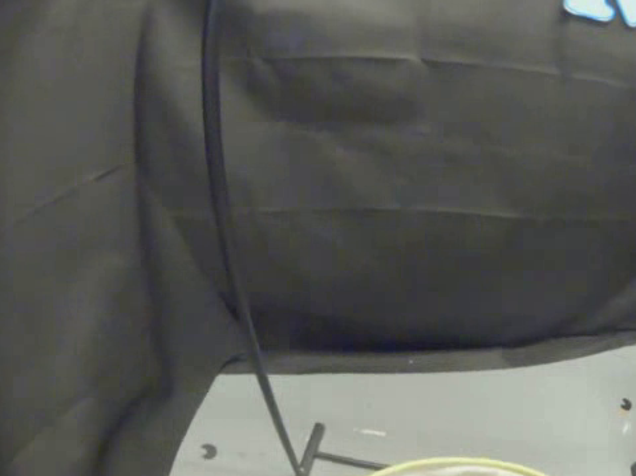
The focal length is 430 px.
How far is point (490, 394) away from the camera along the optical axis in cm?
101.7

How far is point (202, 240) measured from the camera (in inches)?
41.78

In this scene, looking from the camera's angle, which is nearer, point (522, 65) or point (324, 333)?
point (522, 65)

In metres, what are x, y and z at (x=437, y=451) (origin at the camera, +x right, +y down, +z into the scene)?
(0.268, 0.587, 0.877)

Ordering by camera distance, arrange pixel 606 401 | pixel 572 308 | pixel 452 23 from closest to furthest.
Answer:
pixel 452 23, pixel 606 401, pixel 572 308

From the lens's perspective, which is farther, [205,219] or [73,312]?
[205,219]

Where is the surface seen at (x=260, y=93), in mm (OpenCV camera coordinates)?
(-139, -354, 870)

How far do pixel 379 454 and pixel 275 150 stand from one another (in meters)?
0.846

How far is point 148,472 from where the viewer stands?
90.0 cm

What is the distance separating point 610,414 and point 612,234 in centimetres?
58.1

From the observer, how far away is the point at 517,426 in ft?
2.934

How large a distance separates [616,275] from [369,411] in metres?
0.848

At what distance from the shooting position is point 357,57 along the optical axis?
813 mm

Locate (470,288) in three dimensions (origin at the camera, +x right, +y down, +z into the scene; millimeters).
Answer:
(396, 145, 1045)

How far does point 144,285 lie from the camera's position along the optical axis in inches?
38.38

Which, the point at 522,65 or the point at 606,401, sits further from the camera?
the point at 606,401

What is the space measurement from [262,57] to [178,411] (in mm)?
1023

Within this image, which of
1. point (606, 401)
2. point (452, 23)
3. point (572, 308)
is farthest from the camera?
point (572, 308)

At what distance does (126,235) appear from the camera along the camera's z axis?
0.912m

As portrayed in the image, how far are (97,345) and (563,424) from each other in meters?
1.166

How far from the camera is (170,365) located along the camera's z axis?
1071 mm

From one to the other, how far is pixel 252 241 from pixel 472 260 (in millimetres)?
541

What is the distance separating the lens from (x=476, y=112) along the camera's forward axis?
82.7 cm
